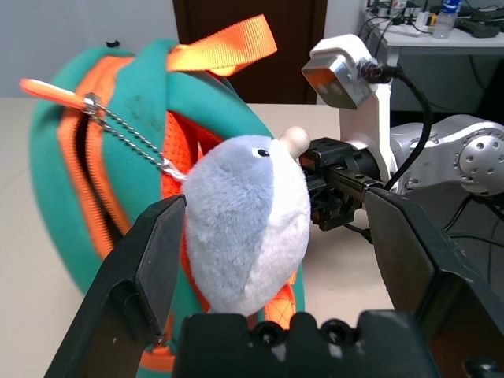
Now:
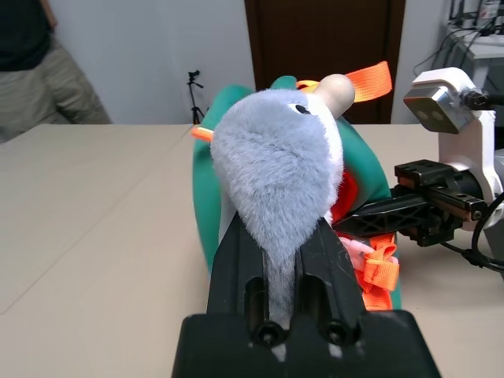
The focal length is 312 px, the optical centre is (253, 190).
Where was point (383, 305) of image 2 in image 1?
[275, 297]
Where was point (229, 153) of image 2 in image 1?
moved
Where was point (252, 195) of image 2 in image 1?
moved
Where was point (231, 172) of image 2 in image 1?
moved
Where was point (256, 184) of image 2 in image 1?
moved
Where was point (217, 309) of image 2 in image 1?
on the gripper
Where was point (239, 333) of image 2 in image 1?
on the gripper
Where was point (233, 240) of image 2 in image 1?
on the gripper
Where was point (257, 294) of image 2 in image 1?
on the gripper
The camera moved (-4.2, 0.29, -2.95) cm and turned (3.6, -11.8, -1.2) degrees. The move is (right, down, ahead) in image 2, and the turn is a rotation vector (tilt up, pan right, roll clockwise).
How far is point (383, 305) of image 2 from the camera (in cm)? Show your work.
In image 1: (275, 297)
Lens distortion: small
With the camera's turn undone = (275, 297) rotated by (-3.6, 11.8, 1.2) degrees = (340, 325)
Shift in x = 340 − 383 = -43 px
Pixels from centre = 340 − 253 = 87 px
Depth = (focal length × move right − pixels from centre × move ahead) ÷ shift = (312 × (-4.2) − 87 × (-2.95)) ÷ (-43) = (-1310.4 − (-256.65)) ÷ (-43) = -1053.75 ÷ (-43) = 24.5 cm
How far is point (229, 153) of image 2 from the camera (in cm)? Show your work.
In image 1: it moved, so can't triangulate
Estimated depth ≈ 10.7 cm
